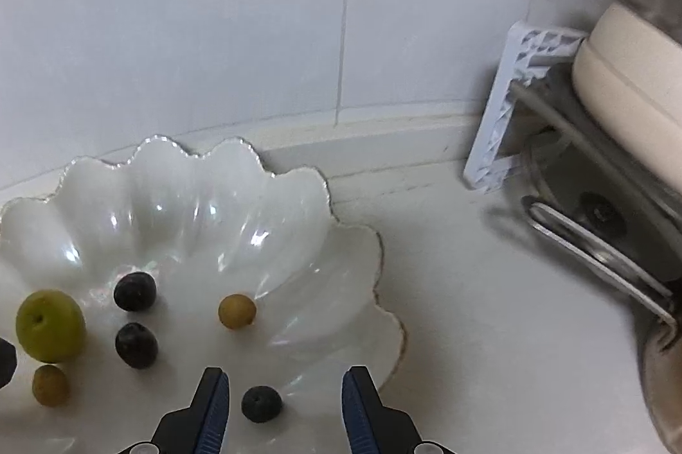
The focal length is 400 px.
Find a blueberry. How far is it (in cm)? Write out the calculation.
Pixel: (262, 403)
Endpoints: (243, 413), (280, 394)
Size in pixels = sqrt((280 - 243)^2 + (413 - 394)^2) = 42 px
Real size: about 2.4 cm
Distance = focal length * real size / size in pixels = 400 * 2.4 / 42 = 22.9 cm
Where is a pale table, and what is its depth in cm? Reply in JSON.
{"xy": [505, 344], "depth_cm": 25.1}
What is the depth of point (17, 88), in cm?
21.2
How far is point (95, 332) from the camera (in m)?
0.250
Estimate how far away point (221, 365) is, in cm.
23.8
